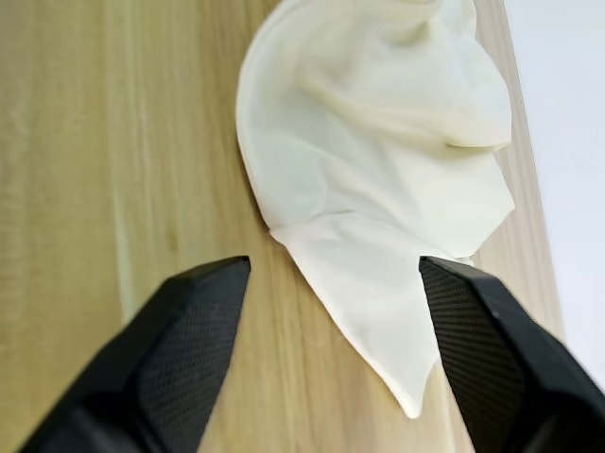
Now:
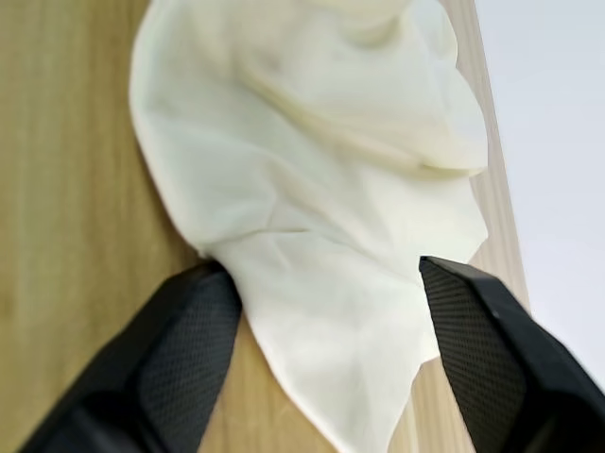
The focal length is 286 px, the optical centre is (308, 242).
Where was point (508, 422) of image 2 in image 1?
on the gripper
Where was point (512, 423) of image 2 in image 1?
on the gripper
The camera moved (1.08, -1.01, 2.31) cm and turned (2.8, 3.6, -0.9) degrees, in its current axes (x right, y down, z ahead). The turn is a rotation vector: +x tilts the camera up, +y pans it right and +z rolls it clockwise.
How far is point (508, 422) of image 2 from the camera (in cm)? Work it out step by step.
Match in image 1: it moves with the camera, so can't triangulate
Estimated depth: about 5.8 cm
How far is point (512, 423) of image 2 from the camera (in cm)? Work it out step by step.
Match in image 1: it moves with the camera, so can't triangulate
Estimated depth: about 5.7 cm
